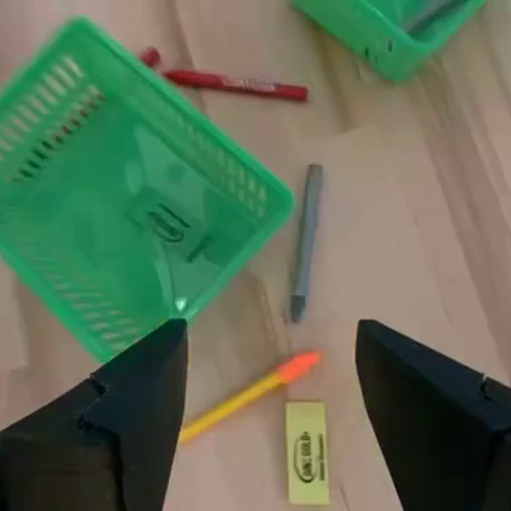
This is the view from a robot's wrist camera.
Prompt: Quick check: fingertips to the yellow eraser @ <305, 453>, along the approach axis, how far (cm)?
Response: ~8.8 centimetres.

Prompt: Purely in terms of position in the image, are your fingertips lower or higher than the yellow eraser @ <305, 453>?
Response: Higher.

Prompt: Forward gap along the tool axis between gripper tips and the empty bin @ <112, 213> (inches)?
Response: ~6.6 inches.

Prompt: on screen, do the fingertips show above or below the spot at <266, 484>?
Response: Above.

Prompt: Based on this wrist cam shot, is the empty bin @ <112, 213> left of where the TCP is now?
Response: Yes.

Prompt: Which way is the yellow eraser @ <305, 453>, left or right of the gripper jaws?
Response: Right.

